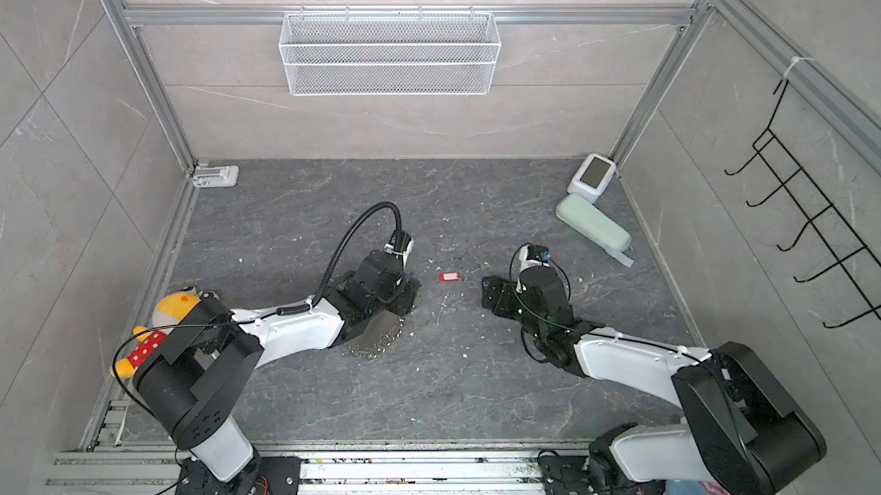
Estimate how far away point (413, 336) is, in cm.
91.8
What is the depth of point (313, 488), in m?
0.747
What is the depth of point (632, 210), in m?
1.194
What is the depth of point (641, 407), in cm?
82.9
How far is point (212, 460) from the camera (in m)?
0.572
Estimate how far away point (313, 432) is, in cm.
80.2
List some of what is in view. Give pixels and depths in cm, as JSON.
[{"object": "white corner bracket", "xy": [206, 175], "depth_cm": 117.7}, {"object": "white digital timer", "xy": [591, 178], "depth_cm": 114.2}]
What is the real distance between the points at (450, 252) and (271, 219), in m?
0.443
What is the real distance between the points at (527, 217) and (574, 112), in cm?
30.7
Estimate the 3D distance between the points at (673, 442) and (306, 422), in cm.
57.0
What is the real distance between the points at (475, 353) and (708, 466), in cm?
45.9
